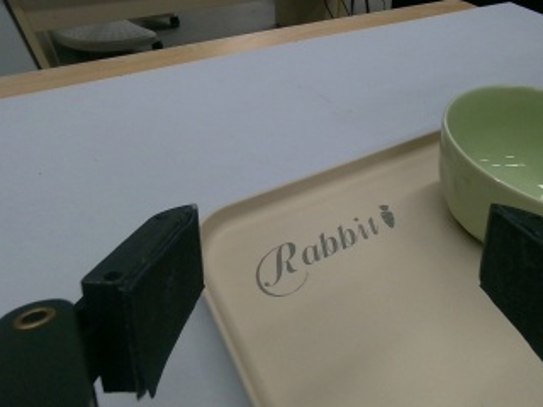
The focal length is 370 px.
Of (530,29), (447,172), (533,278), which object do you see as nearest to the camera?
(533,278)

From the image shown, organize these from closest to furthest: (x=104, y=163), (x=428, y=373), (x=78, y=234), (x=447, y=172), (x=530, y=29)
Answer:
1. (x=428, y=373)
2. (x=447, y=172)
3. (x=78, y=234)
4. (x=104, y=163)
5. (x=530, y=29)

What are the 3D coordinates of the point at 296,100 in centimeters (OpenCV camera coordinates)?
(2.4, -9.7, 34.8)

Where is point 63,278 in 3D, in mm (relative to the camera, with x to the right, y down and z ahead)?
(-116, 43, 217)

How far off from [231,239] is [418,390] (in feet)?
0.43

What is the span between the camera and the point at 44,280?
0.709 ft

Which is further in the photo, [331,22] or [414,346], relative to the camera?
[331,22]

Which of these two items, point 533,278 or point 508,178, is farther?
point 508,178

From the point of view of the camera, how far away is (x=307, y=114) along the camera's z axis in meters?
0.33

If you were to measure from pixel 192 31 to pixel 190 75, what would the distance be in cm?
174.1

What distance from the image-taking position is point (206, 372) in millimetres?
176

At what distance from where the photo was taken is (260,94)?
1.180 ft

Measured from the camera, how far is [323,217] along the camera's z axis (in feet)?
0.79

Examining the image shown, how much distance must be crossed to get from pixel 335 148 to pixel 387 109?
0.08 m

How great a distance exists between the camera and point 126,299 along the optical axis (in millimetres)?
67

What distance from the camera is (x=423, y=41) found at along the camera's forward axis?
446mm

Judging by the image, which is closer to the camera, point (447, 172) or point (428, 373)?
point (428, 373)

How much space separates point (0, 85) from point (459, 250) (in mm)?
471

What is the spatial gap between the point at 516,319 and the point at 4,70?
4.767ft

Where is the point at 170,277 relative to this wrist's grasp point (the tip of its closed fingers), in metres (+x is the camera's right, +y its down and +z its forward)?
(-0.041, 0.009, -0.030)

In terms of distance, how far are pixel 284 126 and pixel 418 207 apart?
13.6cm

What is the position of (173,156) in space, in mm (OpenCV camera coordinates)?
(-75, -36, 293)

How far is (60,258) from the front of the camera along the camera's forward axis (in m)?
0.23

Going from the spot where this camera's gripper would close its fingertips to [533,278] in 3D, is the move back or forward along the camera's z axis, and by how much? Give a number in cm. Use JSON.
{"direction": "back", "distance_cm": 4.1}

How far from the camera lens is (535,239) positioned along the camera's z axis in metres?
0.07

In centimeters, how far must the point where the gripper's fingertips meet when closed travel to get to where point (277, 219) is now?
13.0

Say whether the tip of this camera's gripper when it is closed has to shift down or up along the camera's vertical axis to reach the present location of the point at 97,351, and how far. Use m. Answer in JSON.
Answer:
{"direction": "down", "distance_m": 0.019}
